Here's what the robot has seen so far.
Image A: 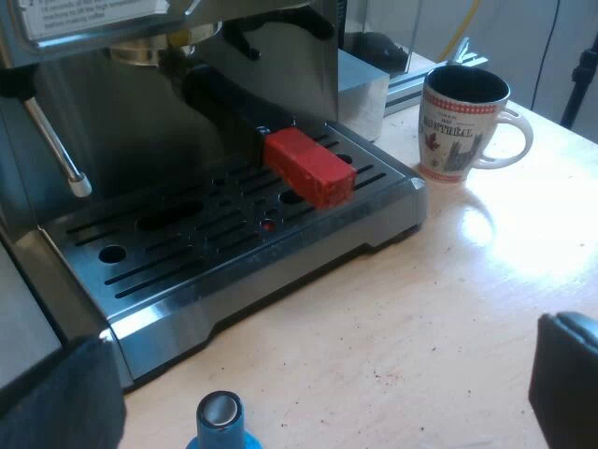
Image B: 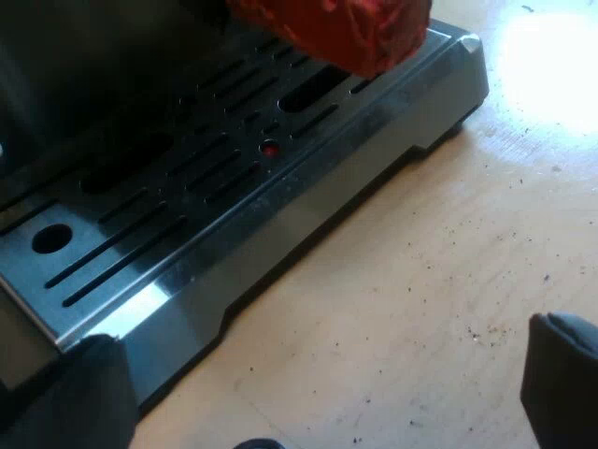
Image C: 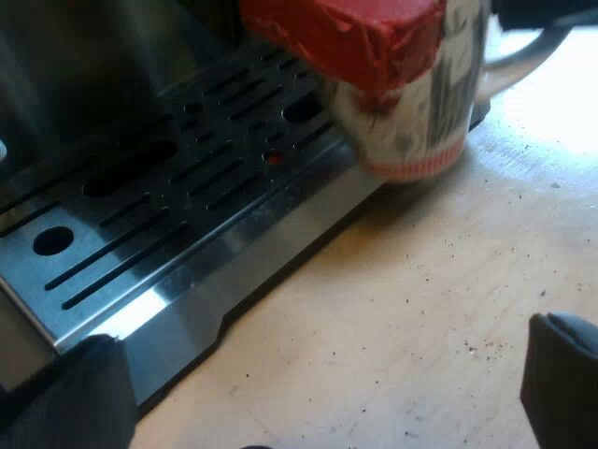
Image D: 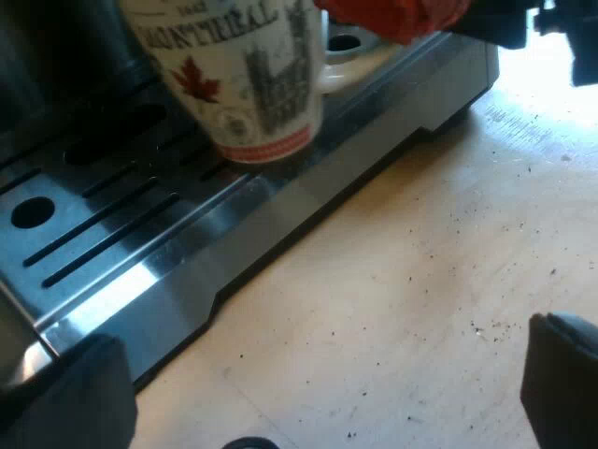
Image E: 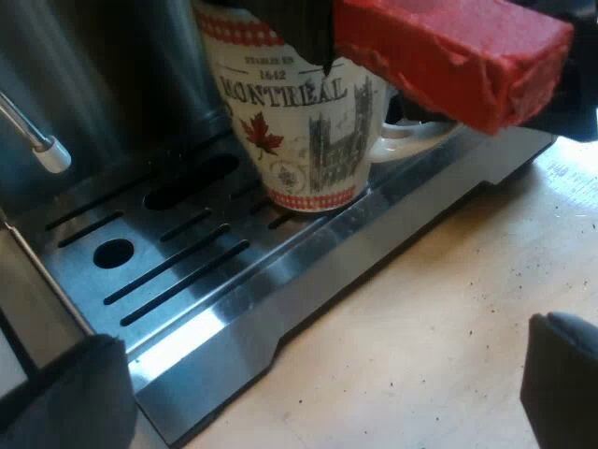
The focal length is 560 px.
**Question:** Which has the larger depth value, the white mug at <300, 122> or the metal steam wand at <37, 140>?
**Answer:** the metal steam wand

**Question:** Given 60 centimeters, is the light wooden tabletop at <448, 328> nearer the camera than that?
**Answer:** yes

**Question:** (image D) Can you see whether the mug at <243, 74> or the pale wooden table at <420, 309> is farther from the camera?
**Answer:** the pale wooden table

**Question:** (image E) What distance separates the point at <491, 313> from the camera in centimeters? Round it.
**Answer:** about 29 centimeters

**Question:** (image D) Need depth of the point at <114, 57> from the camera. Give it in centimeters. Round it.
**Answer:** about 31 centimeters

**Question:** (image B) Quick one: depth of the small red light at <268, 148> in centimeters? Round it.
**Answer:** about 30 centimeters

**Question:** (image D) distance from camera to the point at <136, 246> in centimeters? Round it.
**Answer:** about 23 centimeters

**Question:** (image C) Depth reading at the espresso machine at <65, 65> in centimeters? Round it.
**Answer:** about 29 centimeters

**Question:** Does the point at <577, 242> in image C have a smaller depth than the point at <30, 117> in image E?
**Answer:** no

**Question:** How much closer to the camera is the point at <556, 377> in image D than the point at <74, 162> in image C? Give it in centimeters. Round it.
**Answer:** 20 centimeters

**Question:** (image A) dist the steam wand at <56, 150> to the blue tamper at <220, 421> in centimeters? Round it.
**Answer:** about 22 centimeters

